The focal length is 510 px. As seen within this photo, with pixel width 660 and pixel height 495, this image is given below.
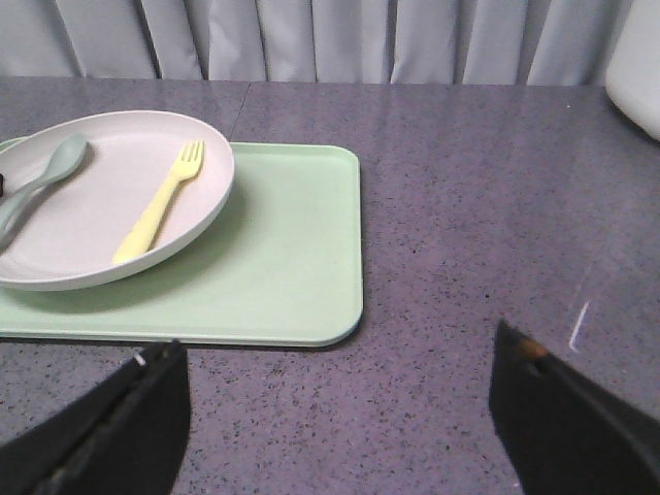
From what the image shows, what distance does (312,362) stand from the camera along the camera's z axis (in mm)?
330

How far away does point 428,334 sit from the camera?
349mm

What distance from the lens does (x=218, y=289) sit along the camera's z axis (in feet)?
1.246

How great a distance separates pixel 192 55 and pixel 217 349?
49.7 centimetres

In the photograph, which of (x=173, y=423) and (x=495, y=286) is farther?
(x=495, y=286)

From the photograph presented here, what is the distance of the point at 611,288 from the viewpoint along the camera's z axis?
386 mm

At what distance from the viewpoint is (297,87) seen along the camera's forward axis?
68.2cm

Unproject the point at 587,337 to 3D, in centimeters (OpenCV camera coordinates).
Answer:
(17.7, 7.0, 34.8)

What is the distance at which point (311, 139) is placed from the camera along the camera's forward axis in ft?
1.869

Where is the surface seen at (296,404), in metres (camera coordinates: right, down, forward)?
(-0.018, 0.102, 0.306)

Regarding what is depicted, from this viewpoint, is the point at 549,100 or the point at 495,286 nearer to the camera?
the point at 495,286

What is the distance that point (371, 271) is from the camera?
39.9cm

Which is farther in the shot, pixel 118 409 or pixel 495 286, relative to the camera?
pixel 495 286

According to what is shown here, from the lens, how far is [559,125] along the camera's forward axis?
1.963ft

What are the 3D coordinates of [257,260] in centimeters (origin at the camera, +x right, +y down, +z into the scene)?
(-5.5, 2.0, 40.5)

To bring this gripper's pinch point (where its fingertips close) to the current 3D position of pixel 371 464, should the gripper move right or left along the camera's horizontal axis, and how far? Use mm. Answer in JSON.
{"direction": "right", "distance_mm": 22}

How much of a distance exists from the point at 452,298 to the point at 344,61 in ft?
1.373

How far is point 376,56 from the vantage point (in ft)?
2.202

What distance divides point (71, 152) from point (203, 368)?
0.981 ft

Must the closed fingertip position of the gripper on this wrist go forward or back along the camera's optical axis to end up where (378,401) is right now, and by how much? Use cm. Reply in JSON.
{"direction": "forward", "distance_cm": 19.2}

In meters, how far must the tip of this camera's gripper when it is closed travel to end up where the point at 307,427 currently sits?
0.196

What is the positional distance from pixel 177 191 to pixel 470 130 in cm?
33.4

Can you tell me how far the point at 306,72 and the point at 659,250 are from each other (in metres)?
0.469

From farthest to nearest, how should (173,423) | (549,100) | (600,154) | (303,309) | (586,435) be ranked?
(549,100)
(600,154)
(303,309)
(173,423)
(586,435)

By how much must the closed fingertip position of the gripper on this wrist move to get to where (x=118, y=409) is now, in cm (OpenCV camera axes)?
(-3.7, -0.3, -3.2)

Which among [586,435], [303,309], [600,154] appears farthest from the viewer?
[600,154]

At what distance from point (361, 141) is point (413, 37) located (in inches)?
7.31
